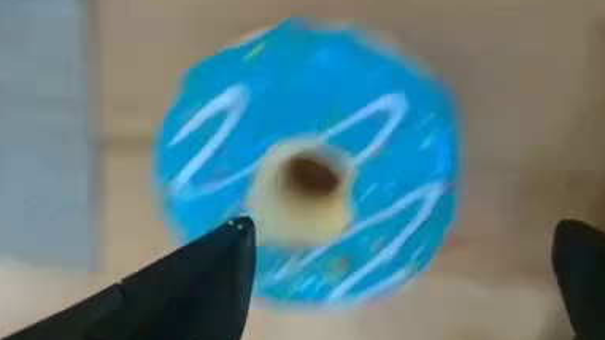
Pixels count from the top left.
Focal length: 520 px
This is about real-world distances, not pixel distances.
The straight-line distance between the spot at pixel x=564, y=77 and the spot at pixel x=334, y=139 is 0.074 m.
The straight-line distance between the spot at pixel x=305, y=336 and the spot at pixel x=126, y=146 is 0.093 m.
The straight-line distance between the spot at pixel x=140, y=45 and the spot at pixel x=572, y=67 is 0.126 m.
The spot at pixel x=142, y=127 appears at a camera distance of 0.166 m.
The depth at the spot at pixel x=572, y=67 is 0.141 m.
